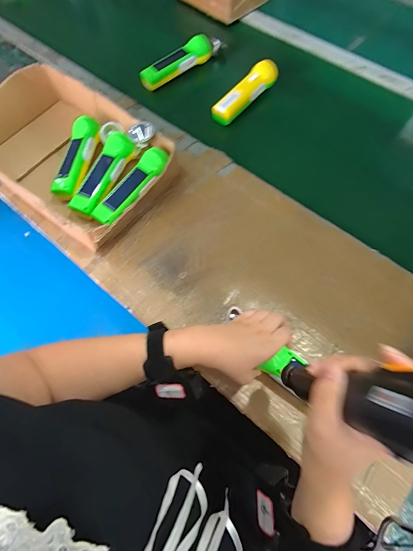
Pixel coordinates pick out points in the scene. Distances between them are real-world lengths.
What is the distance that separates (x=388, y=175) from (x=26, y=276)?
4.974 ft

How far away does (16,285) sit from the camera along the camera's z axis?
1.428 meters

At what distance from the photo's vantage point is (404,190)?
2.976 ft

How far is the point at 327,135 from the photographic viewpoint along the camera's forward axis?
3.027 ft

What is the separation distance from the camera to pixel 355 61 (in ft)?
2.271

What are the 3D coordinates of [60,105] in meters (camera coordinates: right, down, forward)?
(-0.311, -0.363, 0.639)

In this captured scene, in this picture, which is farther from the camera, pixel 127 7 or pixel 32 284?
pixel 32 284

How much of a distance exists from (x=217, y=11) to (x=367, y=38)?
1.257 ft

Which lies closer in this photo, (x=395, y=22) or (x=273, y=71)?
(x=273, y=71)

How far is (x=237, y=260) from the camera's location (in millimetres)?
501

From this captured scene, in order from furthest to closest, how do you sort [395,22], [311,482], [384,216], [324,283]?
[384,216], [395,22], [324,283], [311,482]

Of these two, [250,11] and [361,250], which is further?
[250,11]

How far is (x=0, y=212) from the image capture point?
1338 mm

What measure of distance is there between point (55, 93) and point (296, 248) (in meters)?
0.582

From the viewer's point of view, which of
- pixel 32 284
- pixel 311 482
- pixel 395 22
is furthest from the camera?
pixel 32 284

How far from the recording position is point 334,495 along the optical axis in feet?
0.784

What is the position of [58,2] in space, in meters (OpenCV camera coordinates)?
(-0.476, -0.875, 0.960)

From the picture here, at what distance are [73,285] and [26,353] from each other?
1134 millimetres

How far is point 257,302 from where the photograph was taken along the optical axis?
47.8 cm

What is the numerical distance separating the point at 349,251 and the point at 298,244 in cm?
8.4

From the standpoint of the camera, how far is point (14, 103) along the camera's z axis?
0.592 metres

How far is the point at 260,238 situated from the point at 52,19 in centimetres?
107.1

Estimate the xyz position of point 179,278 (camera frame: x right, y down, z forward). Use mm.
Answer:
(-44, 5, 489)
